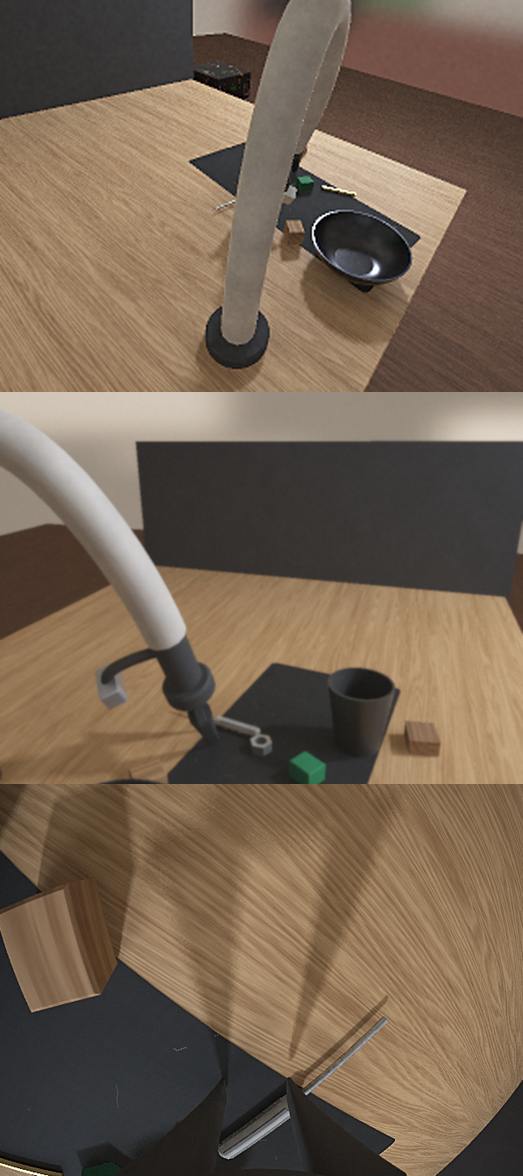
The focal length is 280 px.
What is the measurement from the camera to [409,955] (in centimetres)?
15.4

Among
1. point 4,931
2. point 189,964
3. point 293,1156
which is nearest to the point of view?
point 4,931

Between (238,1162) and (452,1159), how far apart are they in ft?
2.242

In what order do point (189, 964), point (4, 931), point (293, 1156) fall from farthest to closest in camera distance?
point (293, 1156) > point (189, 964) > point (4, 931)

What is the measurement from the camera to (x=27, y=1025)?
0.104 m

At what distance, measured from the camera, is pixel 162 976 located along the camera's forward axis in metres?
0.117

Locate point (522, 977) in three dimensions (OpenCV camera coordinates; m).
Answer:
(0.312, -0.004, 0.229)

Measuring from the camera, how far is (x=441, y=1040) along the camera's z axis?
20.6cm

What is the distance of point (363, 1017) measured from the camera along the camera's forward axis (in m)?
0.162

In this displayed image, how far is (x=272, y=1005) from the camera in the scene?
13.9 cm

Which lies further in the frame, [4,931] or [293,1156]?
[293,1156]

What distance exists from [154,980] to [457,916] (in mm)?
191

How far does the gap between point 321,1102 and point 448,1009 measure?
0.416 feet

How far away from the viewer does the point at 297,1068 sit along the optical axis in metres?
0.162

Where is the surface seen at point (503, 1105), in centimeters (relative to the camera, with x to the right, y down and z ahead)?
(63.2, 32.7, 47.6)

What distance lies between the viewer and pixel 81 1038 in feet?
0.378

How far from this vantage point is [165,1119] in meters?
0.150

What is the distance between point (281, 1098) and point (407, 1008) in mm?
104

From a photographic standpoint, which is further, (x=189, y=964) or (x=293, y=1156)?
(x=293, y=1156)

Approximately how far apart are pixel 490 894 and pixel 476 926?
0.030m

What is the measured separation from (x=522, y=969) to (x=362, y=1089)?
0.815 feet

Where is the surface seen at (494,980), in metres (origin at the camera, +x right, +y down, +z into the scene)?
(0.227, 0.000, 0.204)
